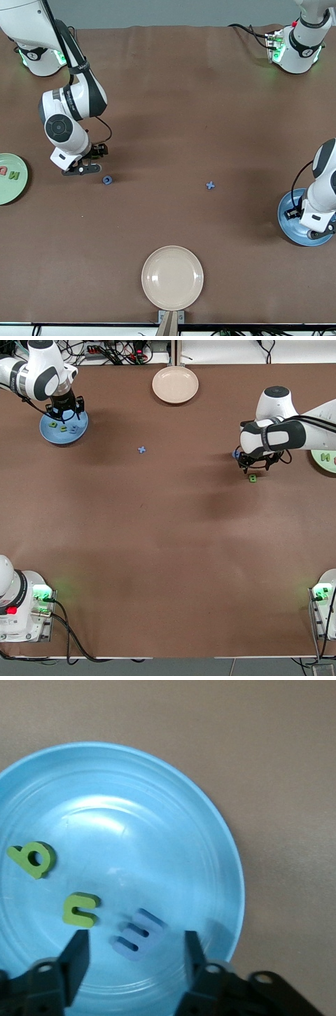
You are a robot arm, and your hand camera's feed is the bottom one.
> Does pointing the jaws straight at the plate near (136, 799) require an upward or a downward shift in the gripper camera image? Answer in a sentence.
I'd say up.
> Distance from the end of the fingers to the blue letter near (138, 933), please. Give it in inches. Tell me briefly.
Something like 1.1 inches.
> After going 2 inches forward, am I still short of the plate near (136, 799)?
Nope.
